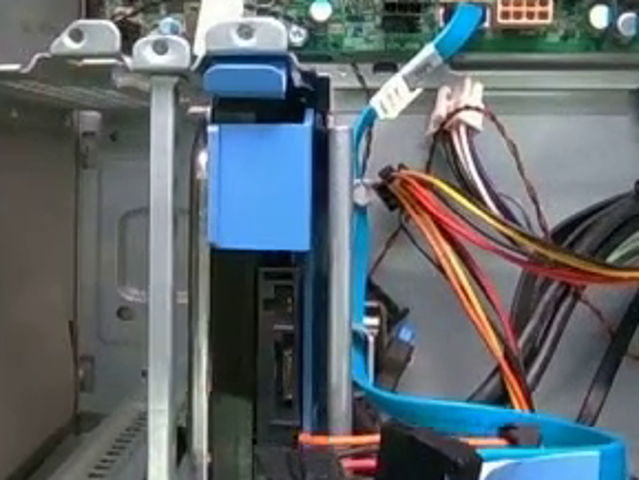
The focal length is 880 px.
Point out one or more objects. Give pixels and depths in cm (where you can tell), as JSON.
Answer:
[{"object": "disk", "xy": [262, 189], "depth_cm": 18.3}, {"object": "light-blue cable", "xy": [562, 470]}]

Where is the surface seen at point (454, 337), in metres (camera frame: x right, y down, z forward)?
(0.050, 0.036, 0.342)

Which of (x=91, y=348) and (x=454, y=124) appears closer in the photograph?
(x=454, y=124)

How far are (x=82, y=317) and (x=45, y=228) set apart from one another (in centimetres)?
5.7

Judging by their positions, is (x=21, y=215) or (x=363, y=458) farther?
(x=21, y=215)

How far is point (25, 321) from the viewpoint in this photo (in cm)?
27.4

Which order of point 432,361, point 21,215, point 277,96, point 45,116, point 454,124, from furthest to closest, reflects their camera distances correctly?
point 432,361 → point 454,124 → point 45,116 → point 21,215 → point 277,96

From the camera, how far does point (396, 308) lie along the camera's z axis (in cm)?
33.8

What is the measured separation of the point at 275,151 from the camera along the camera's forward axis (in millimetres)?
182

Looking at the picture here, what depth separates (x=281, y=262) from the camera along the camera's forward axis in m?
0.189

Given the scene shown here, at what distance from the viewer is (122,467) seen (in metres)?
0.266

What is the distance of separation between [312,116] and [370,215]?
0.153m

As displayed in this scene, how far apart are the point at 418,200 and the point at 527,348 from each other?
0.181 feet

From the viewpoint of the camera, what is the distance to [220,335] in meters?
0.190

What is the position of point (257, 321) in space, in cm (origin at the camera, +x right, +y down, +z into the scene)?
(-1.4, 1.7, 19.1)

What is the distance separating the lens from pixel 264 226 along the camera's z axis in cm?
18.4

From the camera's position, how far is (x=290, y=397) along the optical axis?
0.192 meters

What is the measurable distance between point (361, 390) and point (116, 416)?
0.385 ft
